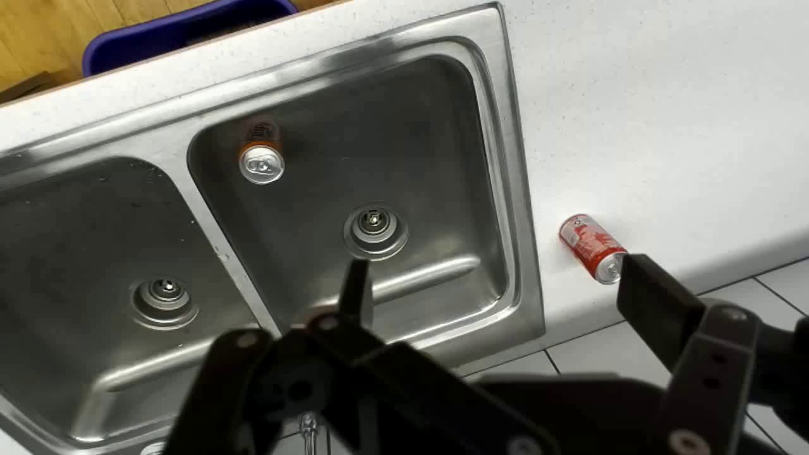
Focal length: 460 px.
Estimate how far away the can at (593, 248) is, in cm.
64.4
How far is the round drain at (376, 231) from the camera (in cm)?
78.6
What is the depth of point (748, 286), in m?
0.822
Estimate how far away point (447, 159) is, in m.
0.728
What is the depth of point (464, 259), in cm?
82.2
